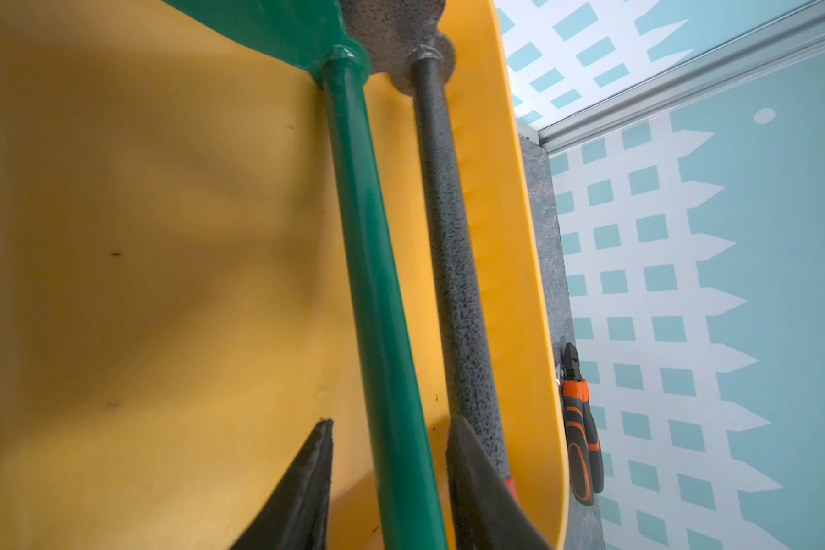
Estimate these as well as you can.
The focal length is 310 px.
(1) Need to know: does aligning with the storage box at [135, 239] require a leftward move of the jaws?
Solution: yes
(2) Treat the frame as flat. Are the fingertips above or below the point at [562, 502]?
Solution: above
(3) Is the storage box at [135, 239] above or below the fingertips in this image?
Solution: above
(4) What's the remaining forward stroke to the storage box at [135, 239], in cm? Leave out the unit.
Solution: 4.9
